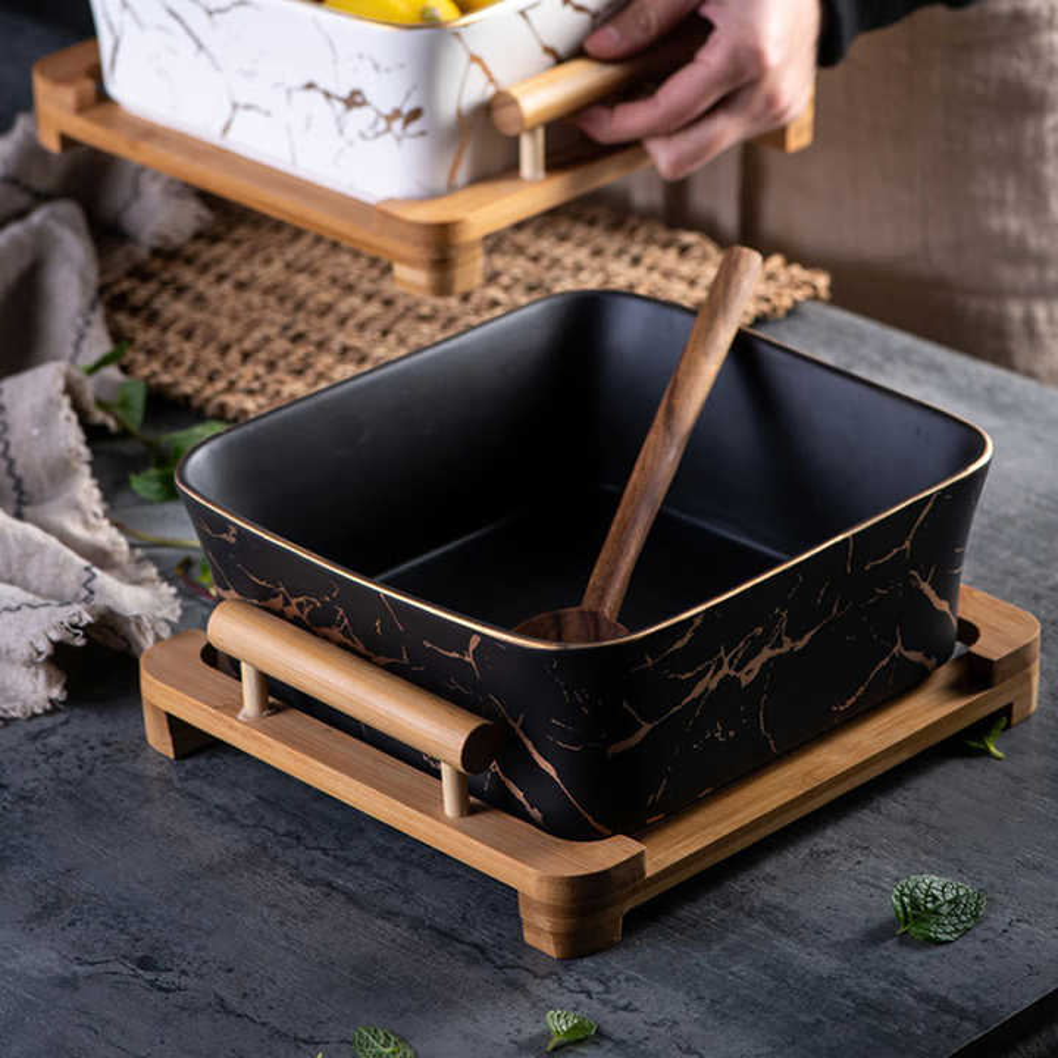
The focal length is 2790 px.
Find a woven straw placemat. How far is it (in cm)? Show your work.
Location: (354, 313)
Edges: (113, 331), (825, 272)
Apparent span = √((825 − 113)² + (331 − 272)²) = 714 px
Real span ≈ 34.9 cm
Depth = focal length × real span ÷ apparent span = 2790 × 34.9 ÷ 714 = 136.4 cm
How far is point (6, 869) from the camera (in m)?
0.971
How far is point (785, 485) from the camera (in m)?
1.083
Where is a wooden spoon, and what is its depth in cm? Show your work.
Location: (656, 460)
Edges: (573, 639), (753, 252)
Apparent span = √((753 − 573)² + (639 − 252)²) = 427 px
Real span ≈ 15.8 cm
Depth = focal length × real span ÷ apparent span = 2790 × 15.8 ÷ 427 = 103.2 cm
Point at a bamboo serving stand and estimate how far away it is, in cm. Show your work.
Location: (465, 741)
Edges: (149, 741), (1023, 719)
Apparent span = √((1023 − 149)² + (741 − 719)²) = 874 px
Real span ≈ 29.7 cm
Depth = focal length × real span ÷ apparent span = 2790 × 29.7 ÷ 874 = 94.8 cm
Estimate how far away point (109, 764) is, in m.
1.026
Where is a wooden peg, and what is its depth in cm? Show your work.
Location: (253, 694)
Edges: (250, 664), (254, 719)
Apparent span = √((254 − 250)² + (719 − 664)²) = 55 px
Real span ≈ 1.9 cm
Depth = focal length × real span ÷ apparent span = 2790 × 1.9 ÷ 55 = 96.4 cm
